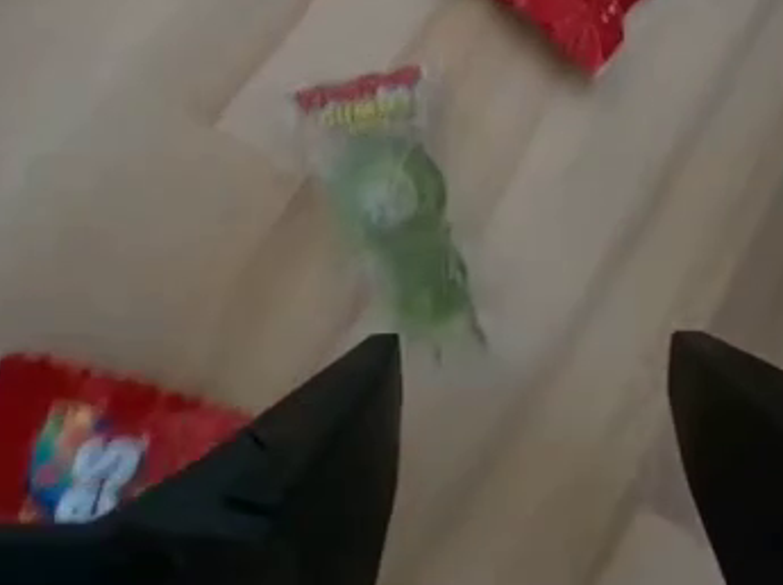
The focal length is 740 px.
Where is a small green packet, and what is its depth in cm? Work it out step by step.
Position in the image: (366, 112)
Edge pixels: (359, 78), (413, 336)
Span in pixels = √((413 − 359)² + (336 − 78)²) = 264 px
Actual span ≈ 5.8 cm
Depth = focal length × actual span ÷ span in pixels = 740 × 5.8 ÷ 264 = 16.3 cm
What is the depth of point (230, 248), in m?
0.150
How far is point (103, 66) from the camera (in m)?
0.154
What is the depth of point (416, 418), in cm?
14.9
